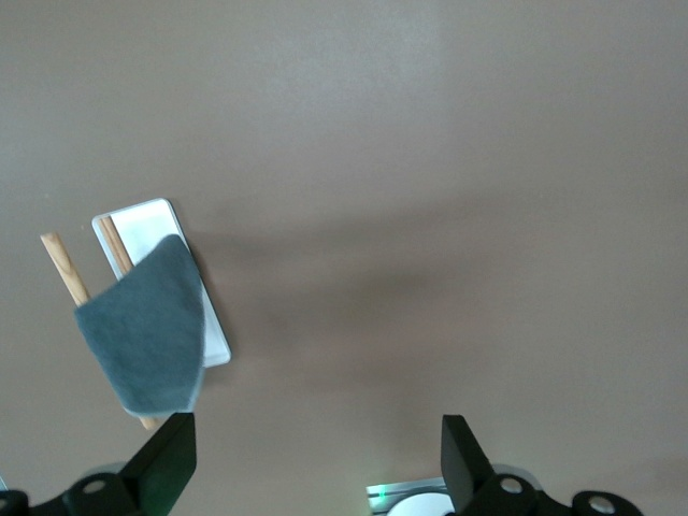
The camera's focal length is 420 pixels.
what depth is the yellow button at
I can't answer that: there isn't a yellow button in the photo.
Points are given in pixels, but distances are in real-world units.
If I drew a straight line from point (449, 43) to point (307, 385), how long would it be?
They're about 48.0 centimeters apart.
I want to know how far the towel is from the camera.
About 45.8 centimeters from the camera.
